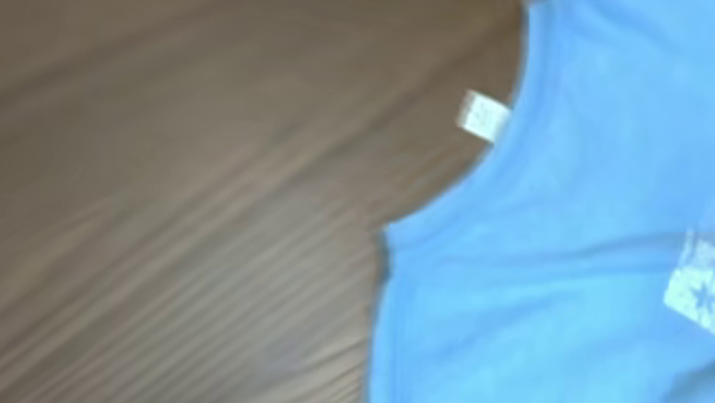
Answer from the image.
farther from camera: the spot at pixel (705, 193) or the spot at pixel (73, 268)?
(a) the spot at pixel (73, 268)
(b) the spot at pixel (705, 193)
b
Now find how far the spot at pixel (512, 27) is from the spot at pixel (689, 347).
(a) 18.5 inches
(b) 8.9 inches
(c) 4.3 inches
b
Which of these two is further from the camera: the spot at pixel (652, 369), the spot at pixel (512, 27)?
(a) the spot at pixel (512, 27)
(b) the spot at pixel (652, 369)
a
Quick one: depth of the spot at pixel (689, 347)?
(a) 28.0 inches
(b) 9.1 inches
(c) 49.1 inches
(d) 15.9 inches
d
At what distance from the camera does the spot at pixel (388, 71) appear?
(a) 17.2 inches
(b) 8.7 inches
a
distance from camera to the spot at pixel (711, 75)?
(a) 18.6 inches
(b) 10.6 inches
a
